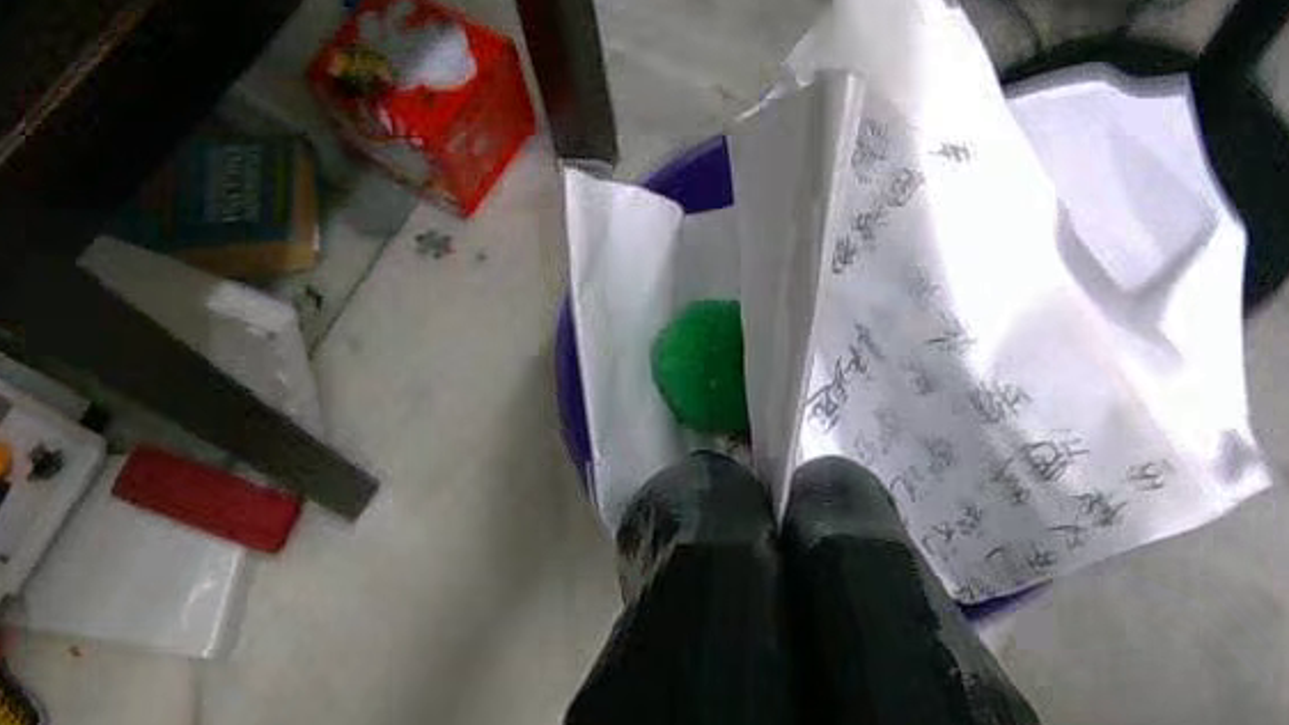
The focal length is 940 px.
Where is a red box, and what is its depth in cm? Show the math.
Pixel: (423, 88)
Edges: (378, 164), (473, 21)
Span in the image = sqrt((473 - 378)**2 + (164 - 21)**2) = 172 px
Actual span ~ 14.5 cm
Depth = focal length * actual span / span in the image = 940 * 14.5 / 172 = 79.2 cm
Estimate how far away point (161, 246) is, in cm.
75.6
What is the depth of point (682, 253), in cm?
13.1
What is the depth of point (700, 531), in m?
0.076
